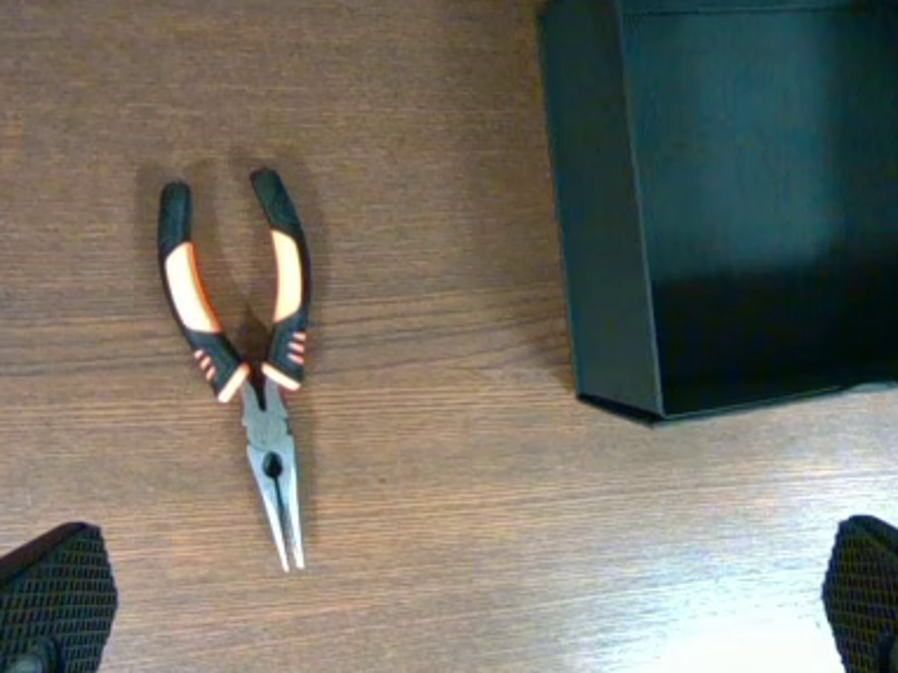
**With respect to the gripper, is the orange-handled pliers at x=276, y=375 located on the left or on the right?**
left

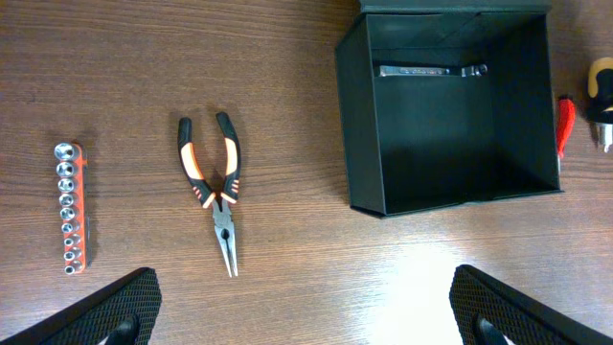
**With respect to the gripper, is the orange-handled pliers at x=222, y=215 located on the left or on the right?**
left

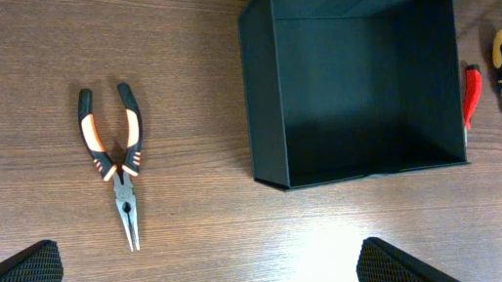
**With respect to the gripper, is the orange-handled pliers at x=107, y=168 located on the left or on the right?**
left

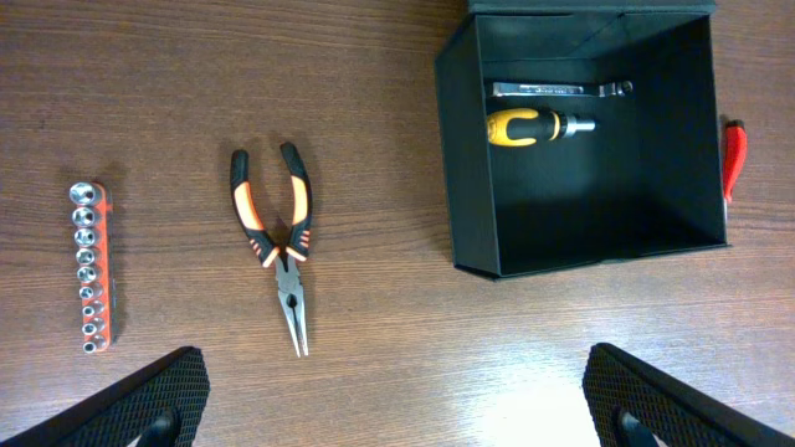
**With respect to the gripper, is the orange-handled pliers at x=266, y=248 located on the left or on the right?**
left

